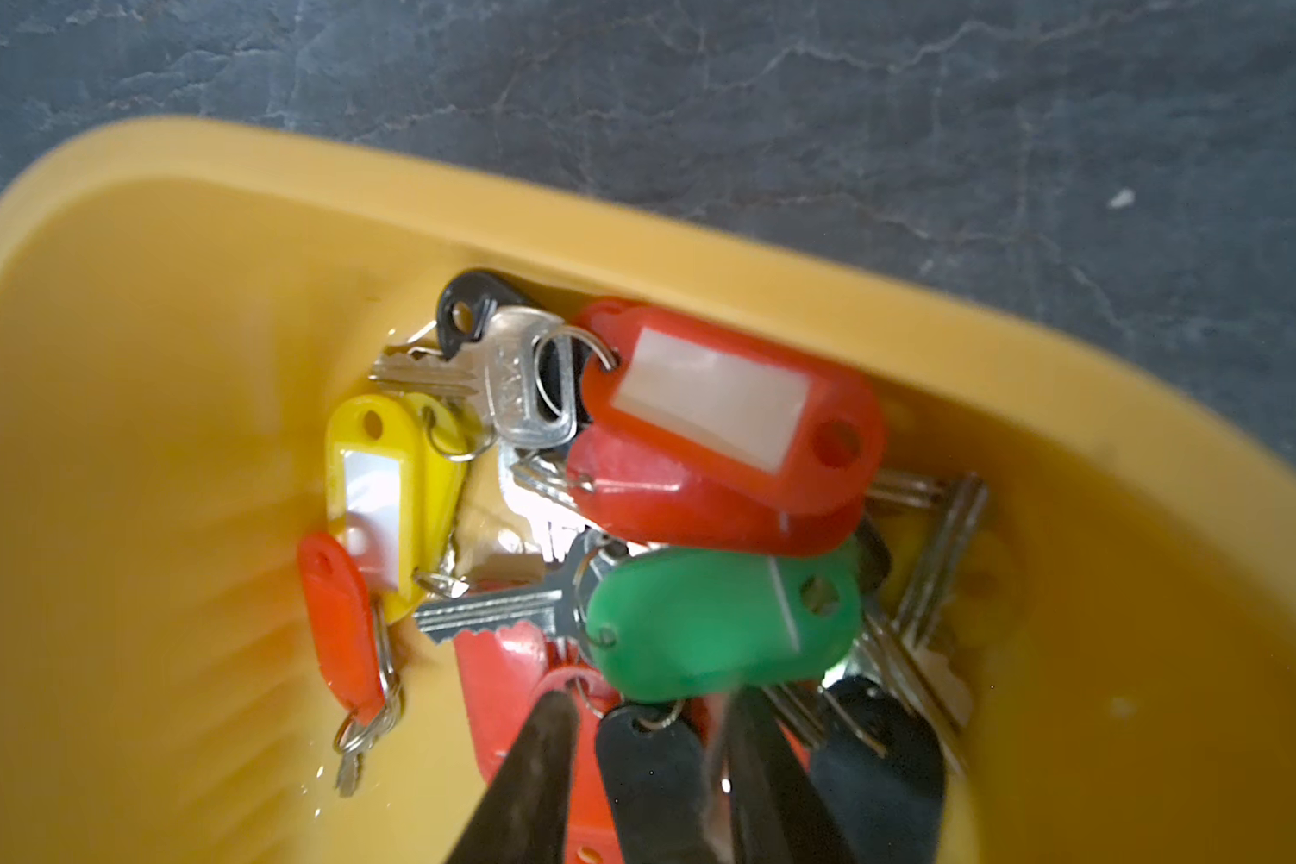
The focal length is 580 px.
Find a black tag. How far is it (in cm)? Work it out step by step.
Position in the image: (651, 791)
Edges: (610, 807), (706, 793)
Apparent size = √((706 − 610)² + (807 − 793)²) = 97 px
True size ≈ 1.9 cm
Distance from the camera = focal length × true size / apparent size = 580 × 1.9 / 97 = 11.4 cm
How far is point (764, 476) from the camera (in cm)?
8.3
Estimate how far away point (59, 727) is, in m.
0.099
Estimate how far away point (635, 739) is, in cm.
10.7
